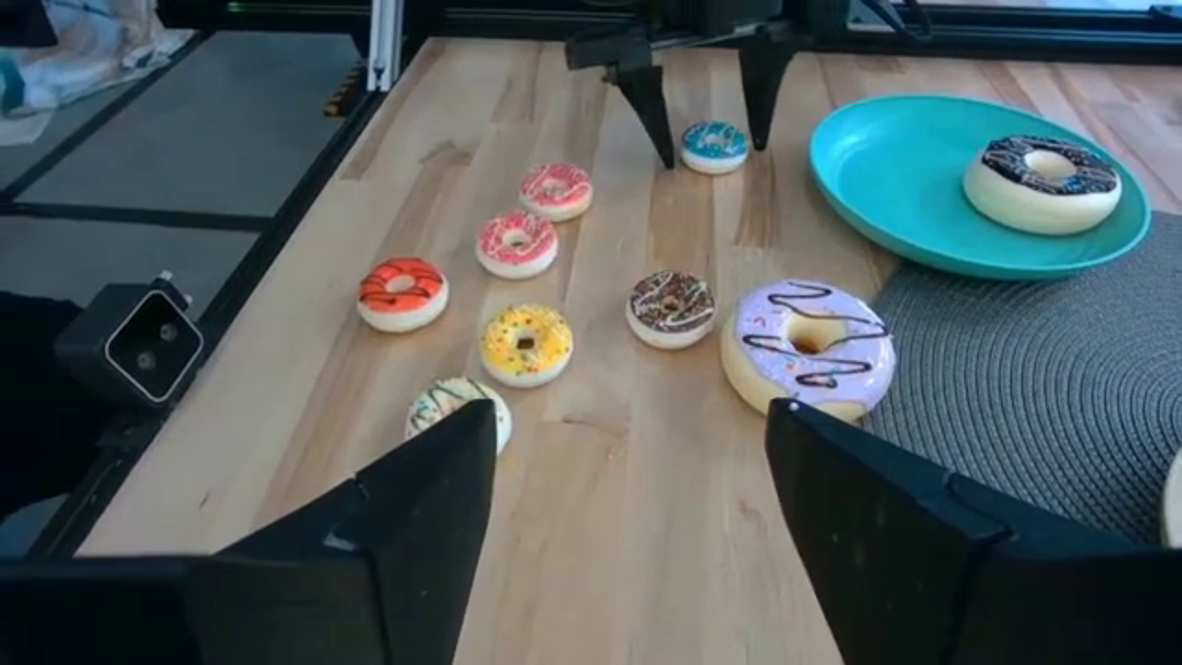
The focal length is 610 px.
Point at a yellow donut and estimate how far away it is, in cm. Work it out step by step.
Position in the image: (527, 340)
Opposite edges: (481, 346), (571, 346)
Size in pixels = 571 - 481 = 90 px
True size ~ 4.6 cm
Distance = focal length * true size / size in pixels = 610 * 4.6 / 90 = 31.2 cm
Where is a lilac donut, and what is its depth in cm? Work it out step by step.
Position in the image: (806, 340)
Opposite edges: (722, 341), (894, 357)
Size in pixels = sqrt((894 - 722)**2 + (357 - 341)**2) = 173 px
True size ~ 8.0 cm
Distance = focal length * true size / size in pixels = 610 * 8.0 / 173 = 28.2 cm
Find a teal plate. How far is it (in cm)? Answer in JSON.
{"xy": [896, 145], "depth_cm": 44.4}
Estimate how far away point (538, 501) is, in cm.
26.9
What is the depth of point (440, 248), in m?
0.382
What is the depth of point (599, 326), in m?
0.337
